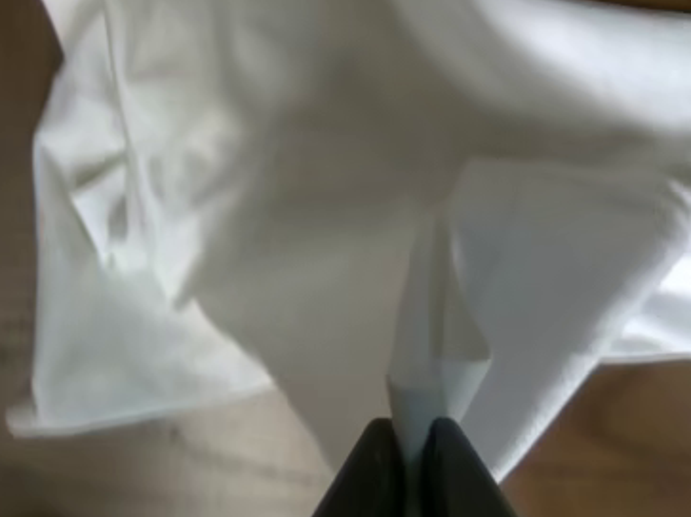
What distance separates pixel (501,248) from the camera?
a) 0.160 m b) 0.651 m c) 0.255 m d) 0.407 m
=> c
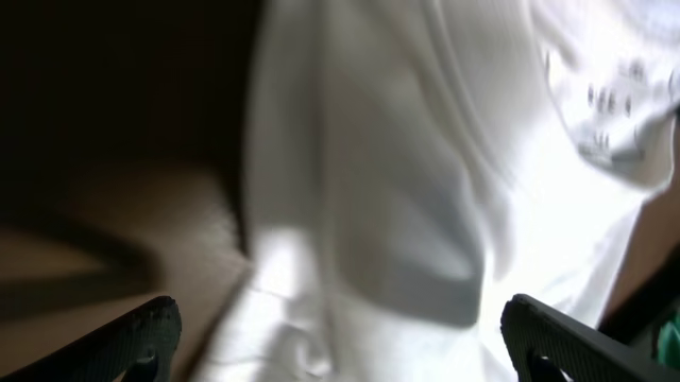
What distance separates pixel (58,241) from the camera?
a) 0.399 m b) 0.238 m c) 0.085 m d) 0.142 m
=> c
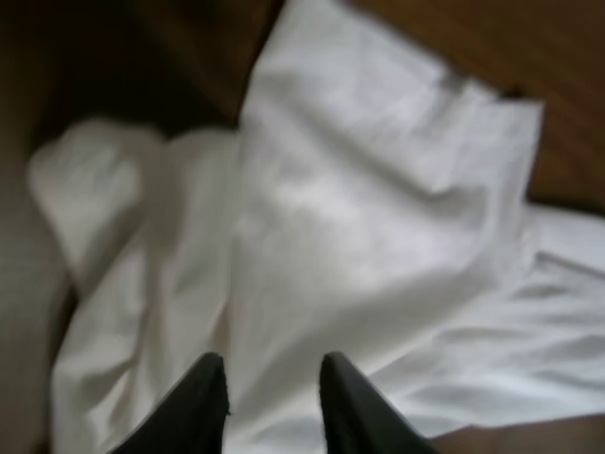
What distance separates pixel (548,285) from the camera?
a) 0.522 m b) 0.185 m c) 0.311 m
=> c
